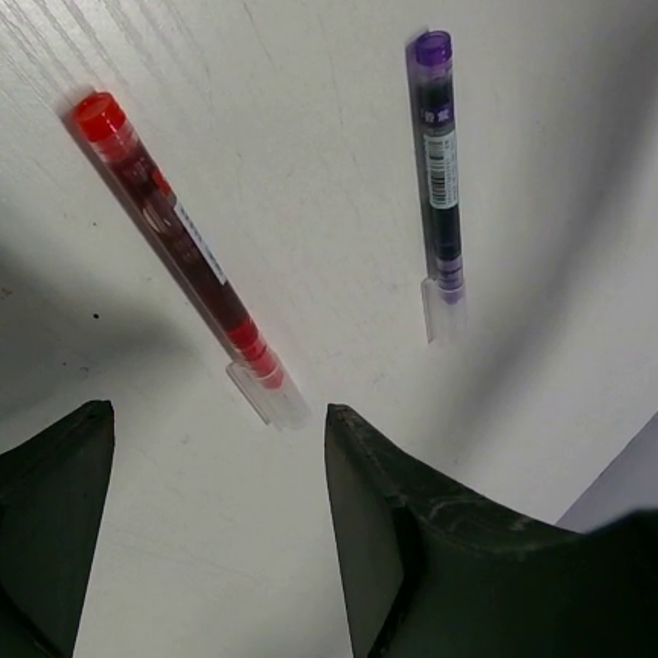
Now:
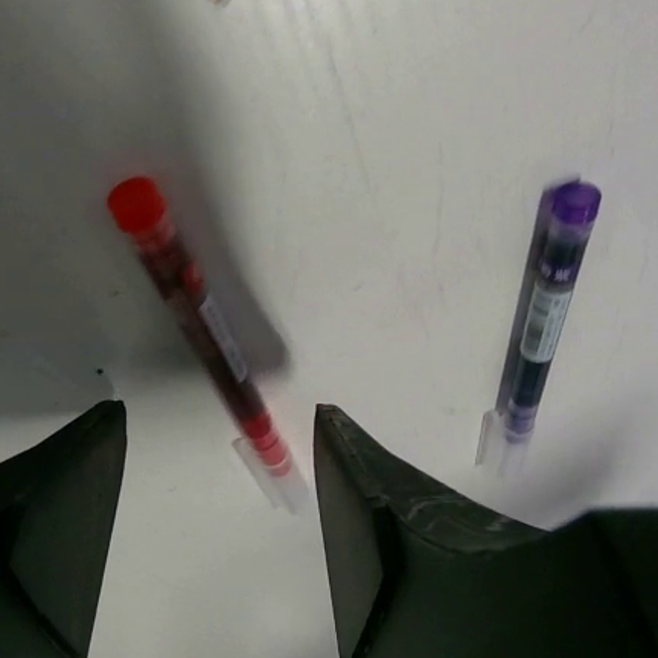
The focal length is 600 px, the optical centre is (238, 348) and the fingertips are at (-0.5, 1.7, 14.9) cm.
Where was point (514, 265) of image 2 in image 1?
[402, 123]
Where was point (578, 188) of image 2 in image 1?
[430, 36]
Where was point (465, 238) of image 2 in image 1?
[360, 104]
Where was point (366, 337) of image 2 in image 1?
[310, 222]
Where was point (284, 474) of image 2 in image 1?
[277, 386]
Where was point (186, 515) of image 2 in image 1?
[201, 467]
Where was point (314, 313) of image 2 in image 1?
[262, 206]
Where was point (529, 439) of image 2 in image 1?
[464, 293]
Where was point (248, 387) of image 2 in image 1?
[229, 291]
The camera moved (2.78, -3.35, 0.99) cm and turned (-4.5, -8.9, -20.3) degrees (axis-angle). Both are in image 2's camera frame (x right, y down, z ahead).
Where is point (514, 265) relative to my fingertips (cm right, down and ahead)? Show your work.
In image 1: (402, 123)
Lens distortion: small
Without the rotation = (402, 123) rotated by (4.5, 8.9, 20.3) degrees = (598, 147)
Shift in y = 147 − 265 = -118 px
Pixels from centre = 147 − 348 = -201 px
Depth = (focal length × move down − pixels from centre × move ahead) / shift = (600 × (-3.35) − (-201) × 0.99) / (-118) = (-2010 − (-198.99)) / (-118) = -1811.01 / (-118) = 15.3 cm
Right of the camera = (x − centre x) × depth / focal length = (514 − 238) × 15.3 / 600 = 7.0 cm
Down from the camera = (y − centre y) × depth / focal length = (265 − 348) × 15.3 / 600 = -2.1 cm
Offset = (right, down, depth) − fingertips = (7.0, -2.1, 15.3) − (-0.5, 1.7, 14.9) = (7.5, -3.8, 0.4) cm
Between the fingers? no
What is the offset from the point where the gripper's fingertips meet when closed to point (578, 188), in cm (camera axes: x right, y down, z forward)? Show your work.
In image 1: (430, 36)
Lens distortion: small
Without the rotation = (430, 36) rotated by (4.5, 8.9, 20.3) degrees = (669, 62)
Shift in y = 62 − 188 = -126 px
Pixels from centre = 62 − 348 = -286 px
Depth = (focal length × move down − pixels from centre × move ahead) / shift = (600 × (-3.35) − (-286) × 0.99) / (-126) = (-2010 − (-283.14)) / (-126) = -1726.86 / (-126) = 13.7 cm
Right of the camera = (x − centre x) × depth / focal length = (578 − 238) × 13.7 / 600 = 7.8 cm
Down from the camera = (y − centre y) × depth / focal length = (188 − 348) × 13.7 / 600 = -3.7 cm
Offset = (right, down, depth) − fingertips = (7.8, -3.7, 13.7) − (-0.5, 1.7, 14.9) = (8.3, -5.4, -1.2) cm
Between the fingers? no
